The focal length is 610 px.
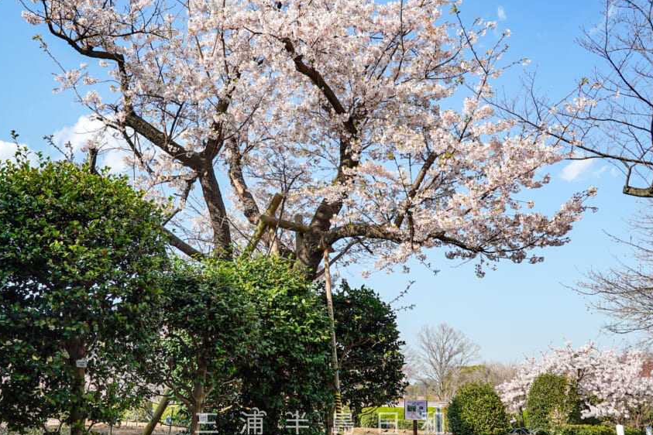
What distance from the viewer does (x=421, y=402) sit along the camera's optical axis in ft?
37.8

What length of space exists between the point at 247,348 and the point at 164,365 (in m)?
0.96

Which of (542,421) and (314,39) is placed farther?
(542,421)

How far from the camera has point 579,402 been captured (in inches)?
776

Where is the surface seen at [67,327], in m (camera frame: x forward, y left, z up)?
(5.42, 2.33, -0.99)

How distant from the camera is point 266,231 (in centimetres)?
1104

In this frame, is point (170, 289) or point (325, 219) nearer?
point (170, 289)

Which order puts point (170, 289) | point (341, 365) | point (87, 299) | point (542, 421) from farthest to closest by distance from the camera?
point (542, 421), point (341, 365), point (170, 289), point (87, 299)

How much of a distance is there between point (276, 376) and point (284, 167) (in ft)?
20.0

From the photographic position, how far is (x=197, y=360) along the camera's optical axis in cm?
703

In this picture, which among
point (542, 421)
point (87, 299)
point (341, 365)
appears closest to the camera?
point (87, 299)

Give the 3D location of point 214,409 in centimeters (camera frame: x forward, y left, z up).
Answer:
(792, 146, -251)

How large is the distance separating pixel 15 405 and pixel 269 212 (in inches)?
218

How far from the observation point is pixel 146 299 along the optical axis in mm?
6055

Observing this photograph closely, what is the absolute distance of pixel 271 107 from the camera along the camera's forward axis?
11.7 m

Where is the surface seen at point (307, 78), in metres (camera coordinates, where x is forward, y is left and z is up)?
(11.61, 0.37, 2.67)

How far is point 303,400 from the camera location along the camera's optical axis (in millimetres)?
8142

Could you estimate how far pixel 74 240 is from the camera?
5741 millimetres

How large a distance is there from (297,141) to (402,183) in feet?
9.15

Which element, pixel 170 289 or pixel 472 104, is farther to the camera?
pixel 472 104

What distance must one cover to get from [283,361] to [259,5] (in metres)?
6.85

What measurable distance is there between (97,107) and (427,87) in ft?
19.8

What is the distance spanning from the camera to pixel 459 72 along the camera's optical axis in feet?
39.0
